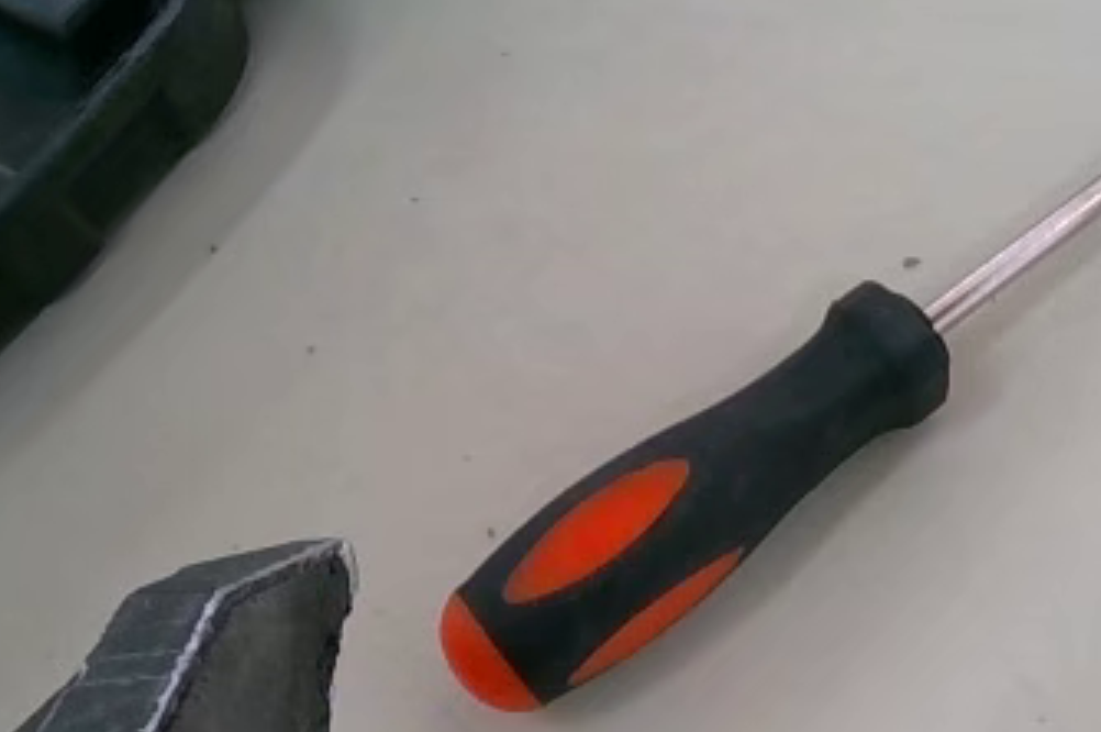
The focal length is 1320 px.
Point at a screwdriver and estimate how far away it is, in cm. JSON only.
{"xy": [624, 555], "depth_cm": 19.2}
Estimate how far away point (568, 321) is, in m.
0.238
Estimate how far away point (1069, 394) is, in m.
0.211
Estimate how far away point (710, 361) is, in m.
0.228
